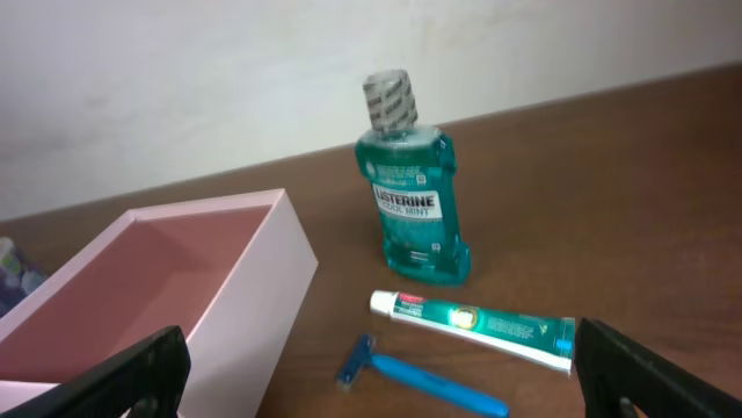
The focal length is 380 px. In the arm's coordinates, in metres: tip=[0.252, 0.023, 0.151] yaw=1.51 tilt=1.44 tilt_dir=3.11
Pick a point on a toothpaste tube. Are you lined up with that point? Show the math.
Toothpaste tube: pixel (535, 337)
Where the gripper would land if it went straight down: below the picture
Error right in the picture: about 0.075 m
Error up in the picture: about 0.100 m
Picture right, in the arm's axes = (cos(yaw), sin(yaw)) = (cos(1.51), sin(1.51)) = (0.061, 0.998)
Picture up, in the arm's axes = (-sin(yaw), cos(yaw)) = (-0.998, 0.061)
Move = error right * picture right + error up * picture up = 0.075 * (0.061, 0.998) + 0.100 * (-0.998, 0.061) = (-0.095, 0.081) m
New position = tip + move = (0.252, 0.023) + (-0.095, 0.081) = (0.157, 0.104) m
Length of the move = sqrt((-0.095)^2 + 0.081^2) = 0.125 m
Lined up (within 0.02 m)? 0.125 >= 0.02, so no
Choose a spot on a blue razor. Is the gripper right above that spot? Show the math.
Blue razor: pixel (406, 373)
Where the gripper would land if it went straight down: below the picture
Error right in the picture: about -0.013 m
Error up in the picture: about 0.093 m
Picture right, in the arm's axes = (cos(yaw), sin(yaw)) = (cos(1.51), sin(1.51)) = (0.061, 0.998)
Picture up, in the arm's axes = (-sin(yaw), cos(yaw)) = (-0.998, 0.061)
Move = error right * picture right + error up * picture up = -0.013 * (0.061, 0.998) + 0.093 * (-0.998, 0.061) = (-0.094, -0.007) m
New position = tip + move = (0.252, 0.023) + (-0.094, -0.007) = (0.158, 0.016) m
Length of the move = sqrt((-0.094)^2 + (-0.007)^2) = 0.094 m
Lined up (within 0.02 m)? 0.094 >= 0.02, so no
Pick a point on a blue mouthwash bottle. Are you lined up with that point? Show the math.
Blue mouthwash bottle: pixel (406, 157)
Where the gripper would land if it went straight down: below the picture
Error right in the picture: about 0.018 m
Error up in the picture: about 0.169 m
Picture right, in the arm's axes = (cos(yaw), sin(yaw)) = (cos(1.51), sin(1.51)) = (0.061, 0.998)
Picture up, in the arm's axes = (-sin(yaw), cos(yaw)) = (-0.998, 0.061)
Move = error right * picture right + error up * picture up = 0.018 * (0.061, 0.998) + 0.169 * (-0.998, 0.061) = (-0.168, 0.028) m
New position = tip + move = (0.252, 0.023) + (-0.168, 0.028) = (0.084, 0.051) m
Length of the move = sqrt((-0.168)^2 + 0.028^2) = 0.170 m
Lined up (within 0.02 m)? 0.170 >= 0.02, so no
